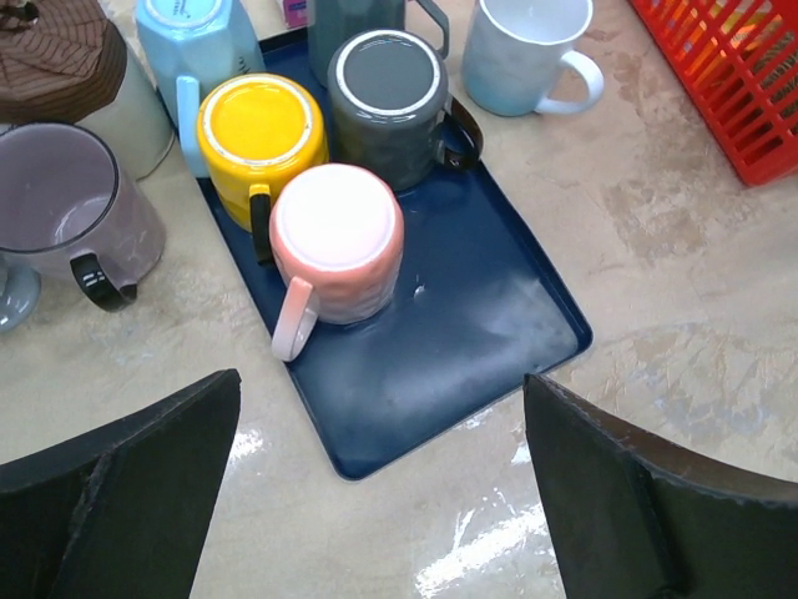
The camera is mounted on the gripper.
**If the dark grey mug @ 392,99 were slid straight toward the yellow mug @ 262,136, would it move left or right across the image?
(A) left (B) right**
A

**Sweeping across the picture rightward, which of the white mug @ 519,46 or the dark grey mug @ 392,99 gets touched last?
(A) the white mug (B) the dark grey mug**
A

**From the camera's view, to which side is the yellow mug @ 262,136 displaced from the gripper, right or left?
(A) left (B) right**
A

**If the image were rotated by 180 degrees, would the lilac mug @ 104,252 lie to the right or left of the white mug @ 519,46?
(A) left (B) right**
B

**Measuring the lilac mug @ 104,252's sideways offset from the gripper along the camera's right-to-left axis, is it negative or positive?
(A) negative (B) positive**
B

